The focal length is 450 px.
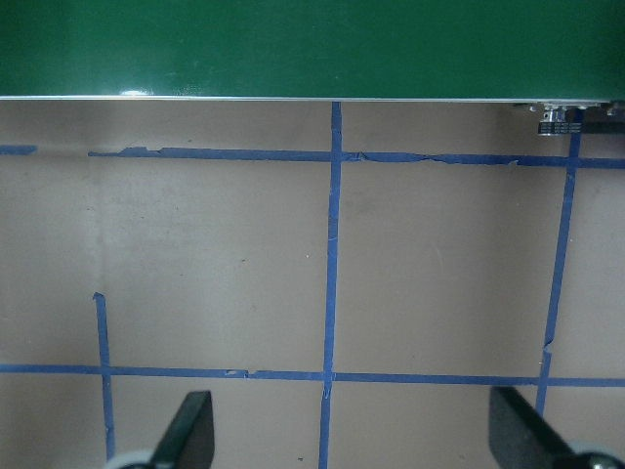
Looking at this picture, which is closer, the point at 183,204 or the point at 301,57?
the point at 301,57

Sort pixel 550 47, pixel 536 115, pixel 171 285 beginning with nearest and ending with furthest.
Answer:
pixel 550 47
pixel 536 115
pixel 171 285

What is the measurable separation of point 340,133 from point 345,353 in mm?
235

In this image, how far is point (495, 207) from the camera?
1.519ft

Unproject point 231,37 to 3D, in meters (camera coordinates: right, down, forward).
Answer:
(-0.070, -0.158, 0.367)

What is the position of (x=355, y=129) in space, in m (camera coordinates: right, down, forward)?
(0.037, -0.101, 0.449)

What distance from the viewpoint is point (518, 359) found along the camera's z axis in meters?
0.494

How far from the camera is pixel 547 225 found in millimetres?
466

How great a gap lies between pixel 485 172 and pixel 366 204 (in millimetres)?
124

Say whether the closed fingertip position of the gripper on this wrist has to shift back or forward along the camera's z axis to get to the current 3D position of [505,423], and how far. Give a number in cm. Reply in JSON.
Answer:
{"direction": "back", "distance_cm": 2.7}

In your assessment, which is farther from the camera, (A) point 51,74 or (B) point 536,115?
(B) point 536,115

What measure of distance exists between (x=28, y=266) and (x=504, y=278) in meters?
0.504

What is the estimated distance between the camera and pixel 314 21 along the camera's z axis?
364 mm

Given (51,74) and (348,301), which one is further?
(348,301)

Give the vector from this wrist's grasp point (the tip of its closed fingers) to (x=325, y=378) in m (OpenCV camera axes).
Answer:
(-0.003, 0.103, 0.340)

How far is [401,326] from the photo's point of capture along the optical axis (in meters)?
0.488

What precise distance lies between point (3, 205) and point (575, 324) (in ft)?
2.027

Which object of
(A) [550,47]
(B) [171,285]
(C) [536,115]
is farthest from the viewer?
(B) [171,285]

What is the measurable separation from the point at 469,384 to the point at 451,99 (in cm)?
31.2

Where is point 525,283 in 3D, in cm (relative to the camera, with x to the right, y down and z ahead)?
(22.0, 5.6, 47.8)

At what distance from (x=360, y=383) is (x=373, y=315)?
0.081 meters

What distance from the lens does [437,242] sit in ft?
1.542

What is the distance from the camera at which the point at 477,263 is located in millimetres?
474

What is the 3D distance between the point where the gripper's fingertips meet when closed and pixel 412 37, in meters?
0.306

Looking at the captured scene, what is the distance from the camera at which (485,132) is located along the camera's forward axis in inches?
17.65

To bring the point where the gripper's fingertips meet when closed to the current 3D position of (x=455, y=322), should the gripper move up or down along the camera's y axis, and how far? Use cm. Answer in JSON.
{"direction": "down", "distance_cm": 3.9}

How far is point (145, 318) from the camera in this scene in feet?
1.599
